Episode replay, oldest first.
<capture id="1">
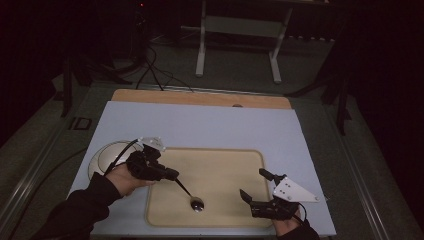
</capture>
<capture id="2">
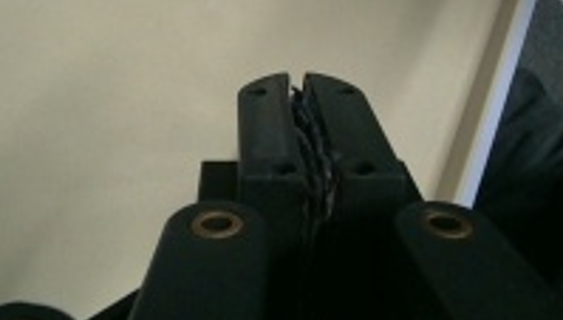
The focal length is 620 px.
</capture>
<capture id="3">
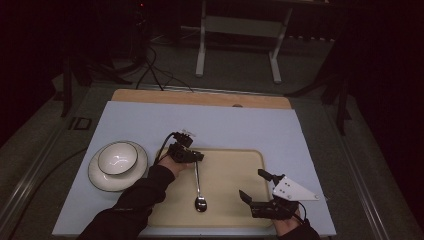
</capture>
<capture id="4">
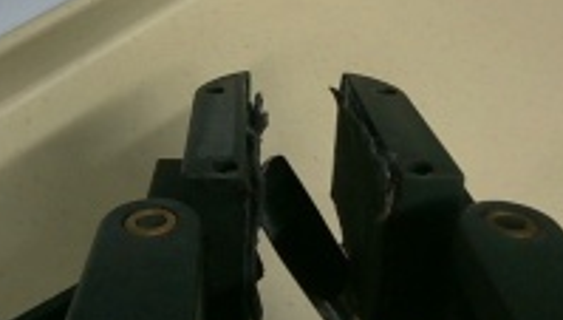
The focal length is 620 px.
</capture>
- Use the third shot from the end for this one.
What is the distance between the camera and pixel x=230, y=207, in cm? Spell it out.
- Eight centimetres.
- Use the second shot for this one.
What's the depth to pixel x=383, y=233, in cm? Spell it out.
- Nine centimetres.
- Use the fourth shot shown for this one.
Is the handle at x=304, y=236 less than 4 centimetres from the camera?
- No.
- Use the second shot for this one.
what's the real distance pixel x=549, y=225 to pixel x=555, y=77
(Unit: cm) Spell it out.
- One hundred one centimetres.
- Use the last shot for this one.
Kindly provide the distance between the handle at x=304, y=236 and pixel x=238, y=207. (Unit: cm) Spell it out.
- Two centimetres.
